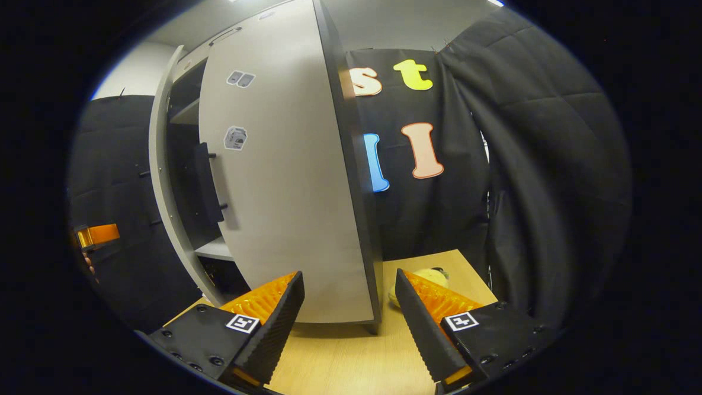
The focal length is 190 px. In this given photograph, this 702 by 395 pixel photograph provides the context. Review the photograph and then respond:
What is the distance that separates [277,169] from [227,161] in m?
0.093

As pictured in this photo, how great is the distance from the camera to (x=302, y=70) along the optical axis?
0.218 metres

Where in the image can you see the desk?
(348, 369)

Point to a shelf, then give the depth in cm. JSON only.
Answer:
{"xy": [215, 249], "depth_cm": 41.2}

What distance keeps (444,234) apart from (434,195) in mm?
231

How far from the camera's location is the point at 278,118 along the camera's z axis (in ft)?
0.775

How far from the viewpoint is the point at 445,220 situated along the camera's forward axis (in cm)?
83.2

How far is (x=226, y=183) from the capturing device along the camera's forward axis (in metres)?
0.257

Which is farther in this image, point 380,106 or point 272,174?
point 380,106

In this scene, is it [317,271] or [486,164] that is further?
[486,164]

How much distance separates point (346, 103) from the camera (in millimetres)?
259

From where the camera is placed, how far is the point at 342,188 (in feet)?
0.863

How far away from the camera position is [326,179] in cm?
26.0

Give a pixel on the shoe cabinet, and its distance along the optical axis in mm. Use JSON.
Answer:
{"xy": [348, 156], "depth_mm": 253}

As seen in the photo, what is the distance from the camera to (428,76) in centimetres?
80.7

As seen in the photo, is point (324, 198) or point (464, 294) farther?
point (464, 294)

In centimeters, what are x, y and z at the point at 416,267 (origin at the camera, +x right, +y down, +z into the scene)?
(26.7, 32.2, 68.3)

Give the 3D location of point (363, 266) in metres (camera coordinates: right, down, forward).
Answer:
(0.021, 0.129, 0.292)

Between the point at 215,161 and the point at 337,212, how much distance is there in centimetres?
22.5

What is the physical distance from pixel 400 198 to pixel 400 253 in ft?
1.008
